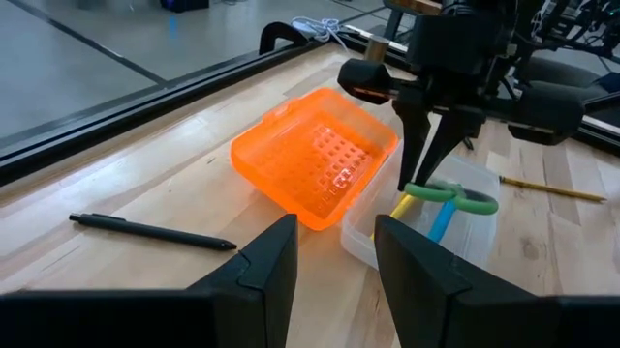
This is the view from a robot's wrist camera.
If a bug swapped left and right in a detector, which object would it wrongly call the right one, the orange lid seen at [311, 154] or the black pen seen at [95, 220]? the black pen
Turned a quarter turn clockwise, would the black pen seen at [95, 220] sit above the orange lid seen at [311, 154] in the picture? yes
